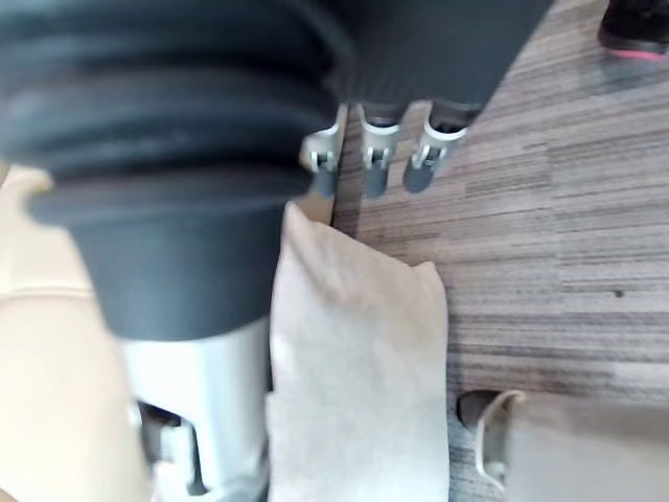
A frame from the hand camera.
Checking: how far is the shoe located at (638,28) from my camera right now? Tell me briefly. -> That's 0.479 m.
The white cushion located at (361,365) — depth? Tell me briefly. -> It's 0.311 m away.
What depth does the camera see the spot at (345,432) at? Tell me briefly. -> About 0.277 m.
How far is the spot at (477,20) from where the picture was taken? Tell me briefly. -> Roughly 0.064 m.
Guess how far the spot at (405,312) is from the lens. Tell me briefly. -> Somewhere near 0.421 m.
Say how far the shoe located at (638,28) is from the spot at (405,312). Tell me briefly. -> It's about 0.590 m.
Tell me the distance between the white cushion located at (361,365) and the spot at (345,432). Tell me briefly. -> That's roughly 0.061 m.
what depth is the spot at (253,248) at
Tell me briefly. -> 0.074 m from the camera.
